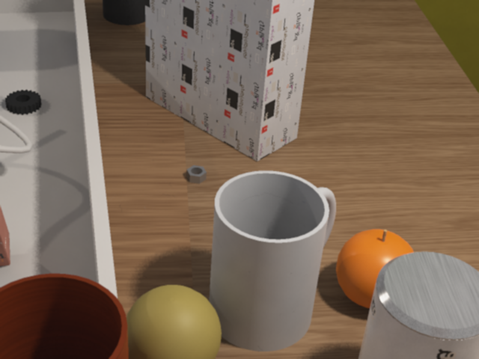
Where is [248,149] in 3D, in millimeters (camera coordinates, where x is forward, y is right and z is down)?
(766, 8, -29)

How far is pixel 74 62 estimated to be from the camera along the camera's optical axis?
892 millimetres

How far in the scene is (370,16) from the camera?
104.9cm

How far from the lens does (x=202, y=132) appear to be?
0.801 m

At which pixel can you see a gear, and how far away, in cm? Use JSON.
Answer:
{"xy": [23, 102], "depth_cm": 80.2}

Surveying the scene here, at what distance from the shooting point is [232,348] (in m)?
0.577

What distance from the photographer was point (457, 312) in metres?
0.466

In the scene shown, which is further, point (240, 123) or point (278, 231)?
point (240, 123)

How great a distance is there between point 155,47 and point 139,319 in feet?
1.191

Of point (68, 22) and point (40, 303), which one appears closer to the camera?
point (40, 303)

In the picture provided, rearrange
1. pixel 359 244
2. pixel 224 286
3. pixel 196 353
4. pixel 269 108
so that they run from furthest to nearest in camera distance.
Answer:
pixel 269 108 > pixel 359 244 > pixel 224 286 > pixel 196 353

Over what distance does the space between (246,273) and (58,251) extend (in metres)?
0.186

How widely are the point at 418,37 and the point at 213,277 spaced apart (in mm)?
560

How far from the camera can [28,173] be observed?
2.370 feet

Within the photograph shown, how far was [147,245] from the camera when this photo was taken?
659 mm

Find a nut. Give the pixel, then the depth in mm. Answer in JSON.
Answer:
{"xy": [196, 174], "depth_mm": 729}

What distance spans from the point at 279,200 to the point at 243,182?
3.4cm

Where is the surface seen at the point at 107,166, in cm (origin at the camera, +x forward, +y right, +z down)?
(74.4, -12.4, -1.2)

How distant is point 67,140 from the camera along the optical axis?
0.769m
